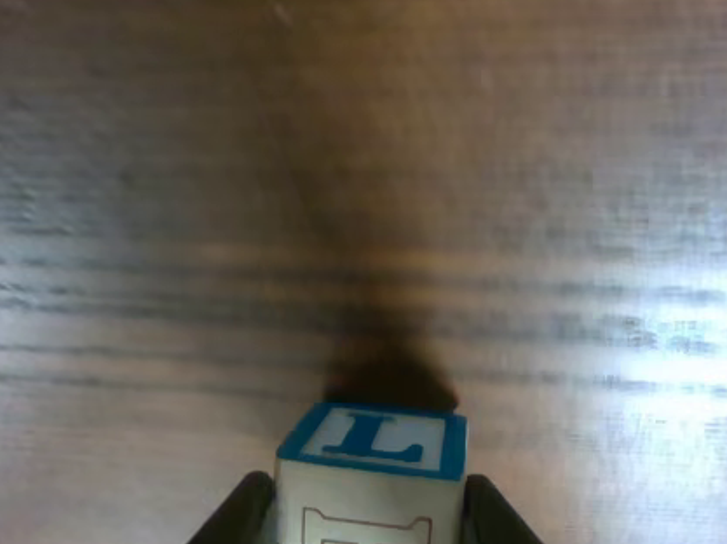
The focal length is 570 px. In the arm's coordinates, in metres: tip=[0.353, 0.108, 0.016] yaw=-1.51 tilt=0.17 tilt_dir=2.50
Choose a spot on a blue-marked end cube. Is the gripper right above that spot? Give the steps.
Blue-marked end cube: at (375, 438)
Spot straight below the gripper: (363, 504)
Gap right in the image ≈ 0.001 m
Gap up in the image ≈ 0.008 m
Image right, in the arm's axes = (cos(yaw), sin(yaw)) = (cos(-1.51), sin(-1.51)) = (0.061, -0.998)
Image up, in the arm's axes = (-sin(yaw), cos(yaw)) = (0.998, 0.061)
Move = gap right × image right + gap up × image up = 0.001 × (0.061, -0.998) + 0.008 × (0.998, 0.061) = (0.008, -0.001) m
New position = tip + move = (0.353, 0.108) + (0.008, -0.001) = (0.361, 0.107) m
Distance to move = √(0.008² + (-0.001)²) = 0.008 m
Lined up (within 0.02 m)? 0.008 < 0.02, so yes
